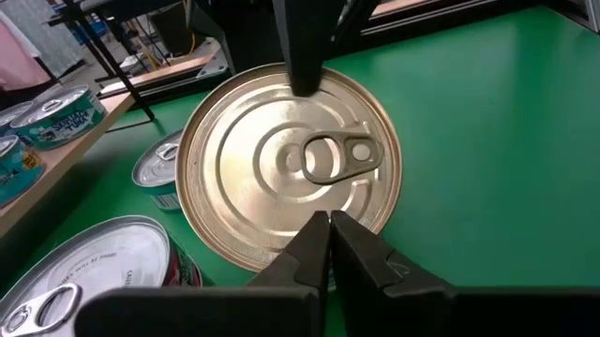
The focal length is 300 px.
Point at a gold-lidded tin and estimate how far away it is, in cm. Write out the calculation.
Position in the image: (253, 188)
Edge pixels: (178, 193), (392, 126)
Apparent size = sqrt((392 - 178)**2 + (193 - 126)**2) = 224 px
Real size ~ 9.6 cm
Depth = focal length * real size / apparent size = 300 * 9.6 / 224 = 12.9 cm
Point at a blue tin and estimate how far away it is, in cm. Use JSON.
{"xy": [22, 164], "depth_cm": 26.9}
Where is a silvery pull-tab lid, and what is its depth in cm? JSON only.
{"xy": [23, 323], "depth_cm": 12.9}
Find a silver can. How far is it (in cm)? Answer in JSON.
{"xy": [122, 254], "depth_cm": 14.5}
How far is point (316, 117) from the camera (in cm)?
13.4
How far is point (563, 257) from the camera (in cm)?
14.1
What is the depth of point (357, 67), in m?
0.353
